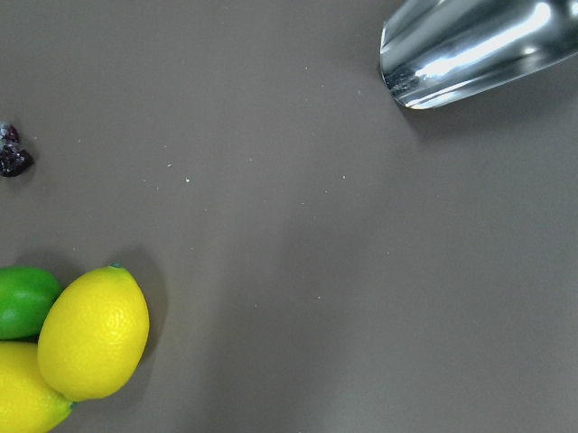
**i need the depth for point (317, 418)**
29.1 cm

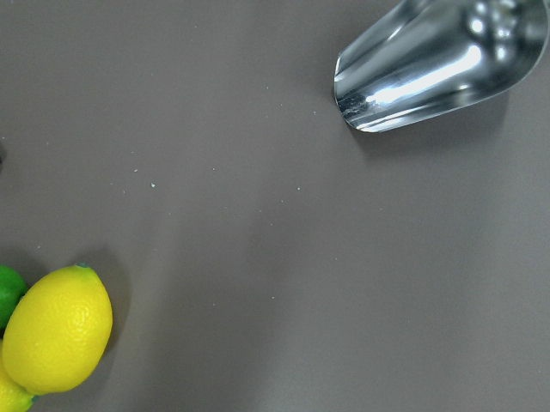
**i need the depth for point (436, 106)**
28.8 cm

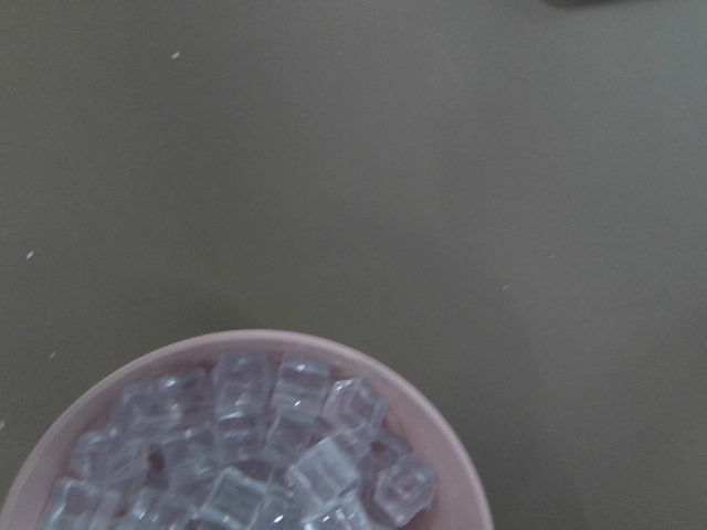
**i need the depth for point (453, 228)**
33.9 cm

